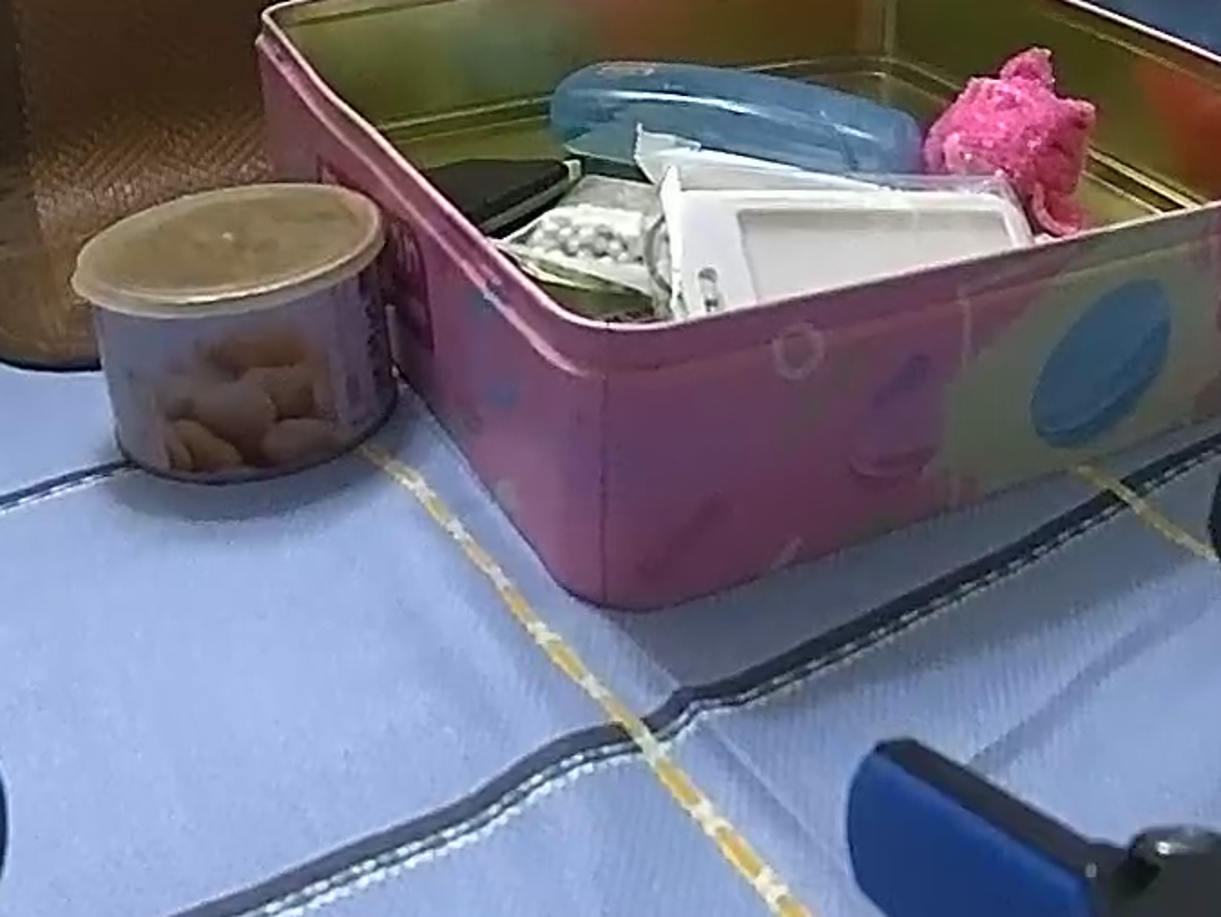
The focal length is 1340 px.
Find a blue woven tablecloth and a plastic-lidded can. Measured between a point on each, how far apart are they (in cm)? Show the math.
Blue woven tablecloth: pixel (229, 646), depth ≈ 28.0 cm
Plastic-lidded can: pixel (229, 336), depth ≈ 31.8 cm
Gap in the image plane ≈ 6.9 cm
Depth gap = 31.8 - 28.0 = 3.8 cm
Straight-line distance = √(gap in the image plane² + depth gap²) = √(6.9² + 3.8²) = 7.9 cm
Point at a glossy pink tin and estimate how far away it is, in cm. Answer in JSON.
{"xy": [866, 444], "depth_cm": 27.9}
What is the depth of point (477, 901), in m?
0.218
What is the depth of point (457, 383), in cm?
32.1
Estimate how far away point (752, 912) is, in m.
0.212
